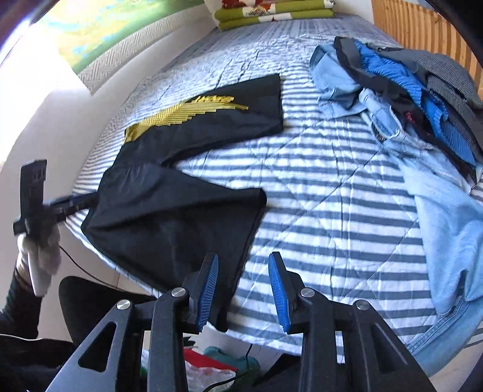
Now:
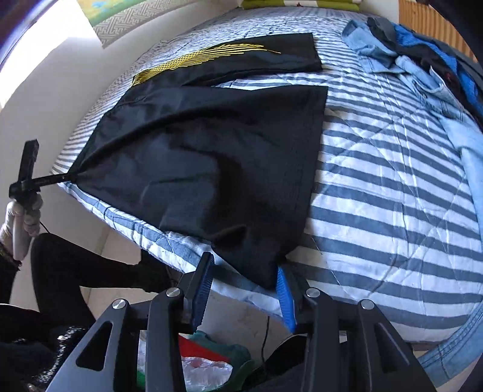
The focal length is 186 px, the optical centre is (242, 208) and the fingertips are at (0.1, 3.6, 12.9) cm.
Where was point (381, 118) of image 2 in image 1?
[329, 182]
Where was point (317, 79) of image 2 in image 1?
[276, 144]
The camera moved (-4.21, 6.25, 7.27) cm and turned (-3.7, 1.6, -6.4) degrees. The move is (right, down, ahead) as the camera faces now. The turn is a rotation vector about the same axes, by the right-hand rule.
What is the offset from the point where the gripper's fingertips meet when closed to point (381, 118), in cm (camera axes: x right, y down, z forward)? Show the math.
Same point in image 1: (329, 182)
Lens distortion: too large to triangulate
Estimated depth ≈ 13.8 cm
Right of the camera ≈ 14.7 cm
Down from the camera ≈ -9.5 cm
From the fingertips = (right, down, depth) - fingertips = (14.7, -9.5, 13.8) - (0.1, 3.6, 12.9) = (14.6, -13.1, 0.9) cm
Is that point where the fingertips would close? no
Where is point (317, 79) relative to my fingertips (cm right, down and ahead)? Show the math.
Same point in image 1: (276, 144)
Lens distortion: too large to triangulate
Estimated depth ≈ 18.6 cm
Right of the camera ≈ 9.8 cm
Down from the camera ≈ -16.9 cm
From the fingertips = (right, down, depth) - fingertips = (9.8, -16.9, 18.6) - (0.1, 3.6, 12.9) = (9.7, -20.5, 5.7) cm
Is that point where the fingertips would close? no
